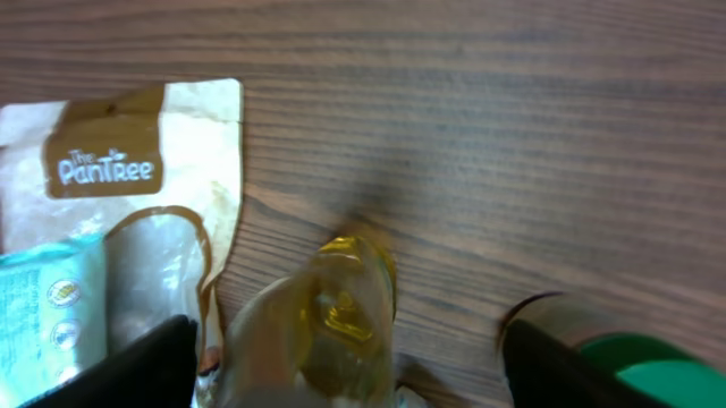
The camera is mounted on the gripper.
How far forward must the end effector still travel before its fingertips draw level with the bottle located at x=624, y=358?
[1] 1.2 inches [2] 0.7 inches [3] 1.9 inches
=> 2
Please give the three-axis offset from the jaws to the brown-and-cream snack pouch located at x=121, y=164.
[1] right: 5.3 inches, then up: 0.2 inches, then forward: 4.8 inches [2] left: 5.3 inches, then up: 0.2 inches, then forward: 4.8 inches
=> 2
How big a vertical shift, in the gripper's frame, aims the gripper at the bottle located at x=624, y=358?
[1] down: 1.1 inches [2] up: 1.1 inches
=> 1
to reach the bottle located at x=624, y=358 do the jaws go right?
[1] Yes [2] No
=> 1
